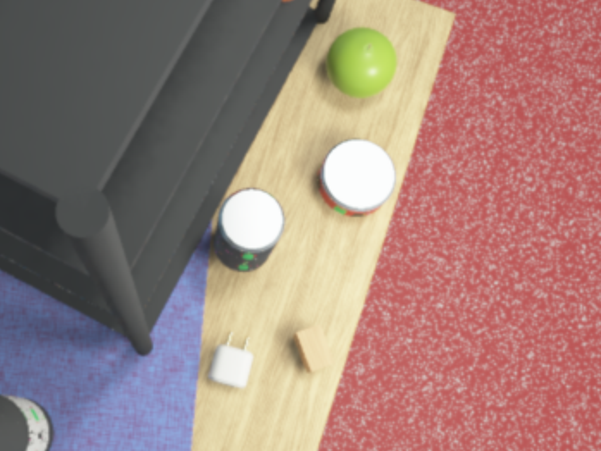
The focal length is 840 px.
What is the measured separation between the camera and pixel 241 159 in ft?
3.122

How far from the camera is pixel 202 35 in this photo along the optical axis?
1.812ft

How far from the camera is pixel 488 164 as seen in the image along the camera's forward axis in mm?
1819

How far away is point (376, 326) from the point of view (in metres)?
1.705

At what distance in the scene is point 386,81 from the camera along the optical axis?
956mm

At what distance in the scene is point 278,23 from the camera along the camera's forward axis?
779 mm

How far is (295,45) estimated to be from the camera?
993 mm

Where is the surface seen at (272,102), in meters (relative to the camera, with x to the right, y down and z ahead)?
(-0.032, -0.143, 0.973)

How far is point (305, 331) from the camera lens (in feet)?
2.952

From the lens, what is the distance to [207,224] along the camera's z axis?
929mm
